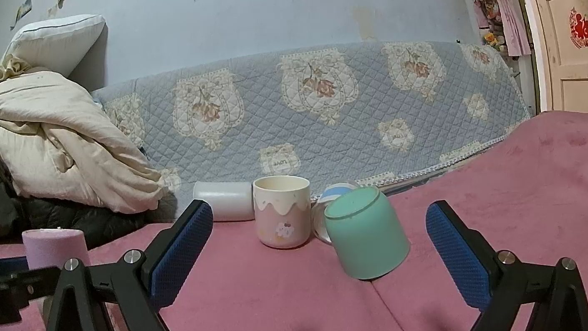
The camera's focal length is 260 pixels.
### the pink-cream mug broader than 0.2 meters
No.

### Camera-to-mint green cup range?
About 0.260 meters.

### How far off is the quilted grey cover from whoever took this picture?
About 0.641 meters.

### What distance separates the quilted grey cover at 381,114 from the mint green cup at 365,231?
About 0.422 meters.

### Looking at this photo, what's the depth of the pink-cream mug?
About 0.326 meters.

